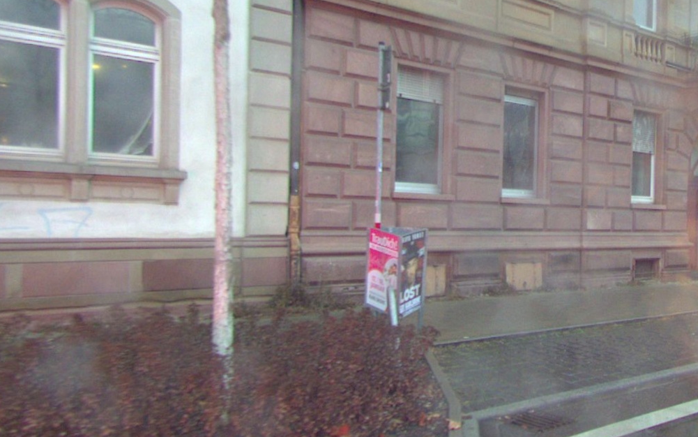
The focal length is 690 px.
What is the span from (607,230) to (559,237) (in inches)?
53.7

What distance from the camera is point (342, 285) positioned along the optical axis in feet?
33.5

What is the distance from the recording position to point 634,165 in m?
14.9

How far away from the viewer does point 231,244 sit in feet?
31.2

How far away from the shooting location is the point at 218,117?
31.0ft

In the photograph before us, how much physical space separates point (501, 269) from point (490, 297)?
2.63ft

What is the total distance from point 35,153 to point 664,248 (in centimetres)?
1187

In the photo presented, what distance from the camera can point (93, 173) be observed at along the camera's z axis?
28.4 feet

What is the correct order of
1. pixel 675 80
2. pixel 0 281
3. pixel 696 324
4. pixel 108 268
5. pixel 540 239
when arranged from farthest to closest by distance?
pixel 675 80 → pixel 540 239 → pixel 696 324 → pixel 108 268 → pixel 0 281

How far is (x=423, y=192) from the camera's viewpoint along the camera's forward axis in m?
11.0

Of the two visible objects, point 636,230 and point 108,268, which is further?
point 636,230

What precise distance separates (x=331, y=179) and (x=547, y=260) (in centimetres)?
470

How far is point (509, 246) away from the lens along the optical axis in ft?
38.8

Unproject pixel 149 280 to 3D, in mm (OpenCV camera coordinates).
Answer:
(-2369, 723, 8945)

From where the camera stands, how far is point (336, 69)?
10.2 meters

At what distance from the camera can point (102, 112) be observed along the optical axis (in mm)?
8943

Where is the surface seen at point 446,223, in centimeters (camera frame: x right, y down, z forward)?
(161, 7, 1120)

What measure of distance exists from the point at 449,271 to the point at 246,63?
4.45 metres

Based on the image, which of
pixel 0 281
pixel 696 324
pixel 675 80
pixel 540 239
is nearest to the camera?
pixel 0 281

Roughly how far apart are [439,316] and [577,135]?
5516 millimetres

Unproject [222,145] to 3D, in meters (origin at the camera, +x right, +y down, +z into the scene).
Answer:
(-1.61, -0.91, 9.48)

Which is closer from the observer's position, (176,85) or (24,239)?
(24,239)
